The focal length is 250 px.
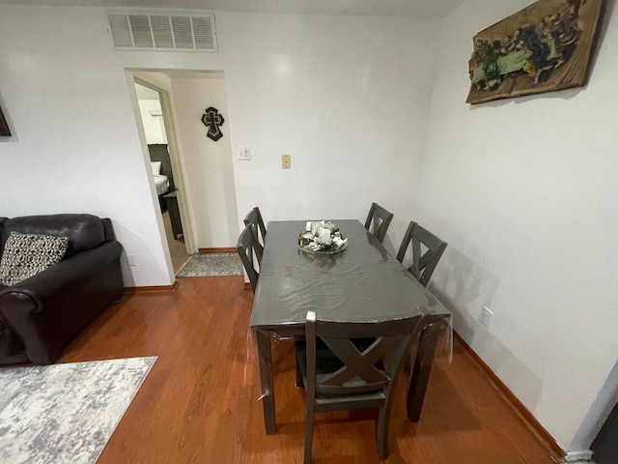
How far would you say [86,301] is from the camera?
1945 millimetres

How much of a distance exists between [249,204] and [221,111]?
4.57 feet

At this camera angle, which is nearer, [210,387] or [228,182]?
[210,387]

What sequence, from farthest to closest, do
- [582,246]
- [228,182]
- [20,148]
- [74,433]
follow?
[228,182] > [20,148] > [74,433] > [582,246]

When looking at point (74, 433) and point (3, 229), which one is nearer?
point (74, 433)

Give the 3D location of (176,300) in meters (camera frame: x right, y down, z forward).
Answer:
(-1.32, 0.68, 2.45)

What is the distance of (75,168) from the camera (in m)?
2.13

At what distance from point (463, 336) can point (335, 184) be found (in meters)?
1.66

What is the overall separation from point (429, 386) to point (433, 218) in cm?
137

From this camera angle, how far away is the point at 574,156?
1.12 metres

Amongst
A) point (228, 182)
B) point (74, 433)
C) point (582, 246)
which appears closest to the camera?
point (582, 246)

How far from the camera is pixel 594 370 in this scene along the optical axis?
3.51 ft

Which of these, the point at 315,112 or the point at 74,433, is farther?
the point at 315,112

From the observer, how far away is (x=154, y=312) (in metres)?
2.27

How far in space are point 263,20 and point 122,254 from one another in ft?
7.98

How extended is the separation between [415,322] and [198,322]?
6.22 feet

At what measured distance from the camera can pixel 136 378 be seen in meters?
1.61

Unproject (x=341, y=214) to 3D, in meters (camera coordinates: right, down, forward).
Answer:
(0.33, -0.18, 2.52)

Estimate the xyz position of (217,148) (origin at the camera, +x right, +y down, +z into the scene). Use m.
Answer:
(-1.14, -1.04, 3.08)

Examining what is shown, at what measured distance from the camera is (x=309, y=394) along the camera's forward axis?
3.34ft

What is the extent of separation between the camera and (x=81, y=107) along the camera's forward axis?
6.56 feet

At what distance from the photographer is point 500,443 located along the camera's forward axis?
1.27m

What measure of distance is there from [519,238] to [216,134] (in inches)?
122
